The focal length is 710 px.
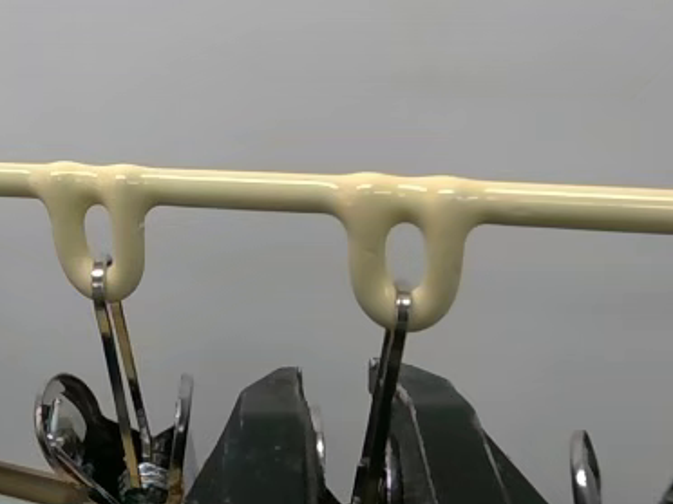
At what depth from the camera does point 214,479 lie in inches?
2.78

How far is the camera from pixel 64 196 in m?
0.13

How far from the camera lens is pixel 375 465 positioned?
0.09 m

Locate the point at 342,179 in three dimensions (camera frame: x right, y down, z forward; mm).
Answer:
(1, -12, 116)

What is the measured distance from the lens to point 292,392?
8.7 cm

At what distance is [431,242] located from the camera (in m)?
0.12

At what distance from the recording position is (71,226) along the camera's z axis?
0.449 feet

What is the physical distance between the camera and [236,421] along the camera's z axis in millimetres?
81

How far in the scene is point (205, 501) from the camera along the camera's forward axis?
0.07 m

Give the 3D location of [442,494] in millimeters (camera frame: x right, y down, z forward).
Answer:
(10, 24, 69)

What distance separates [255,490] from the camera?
6.8 centimetres
